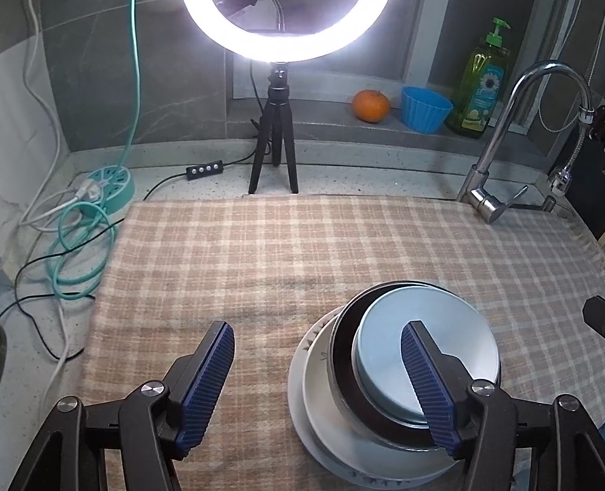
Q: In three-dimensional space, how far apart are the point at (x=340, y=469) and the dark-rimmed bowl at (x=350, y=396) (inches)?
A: 3.6
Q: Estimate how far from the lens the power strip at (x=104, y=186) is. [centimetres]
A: 47.4
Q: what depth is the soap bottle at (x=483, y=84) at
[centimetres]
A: 50.4
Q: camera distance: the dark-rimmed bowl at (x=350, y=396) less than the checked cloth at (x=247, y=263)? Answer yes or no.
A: yes
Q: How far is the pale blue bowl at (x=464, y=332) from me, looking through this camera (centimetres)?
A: 21.0
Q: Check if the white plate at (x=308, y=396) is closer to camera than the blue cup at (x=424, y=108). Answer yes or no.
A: yes
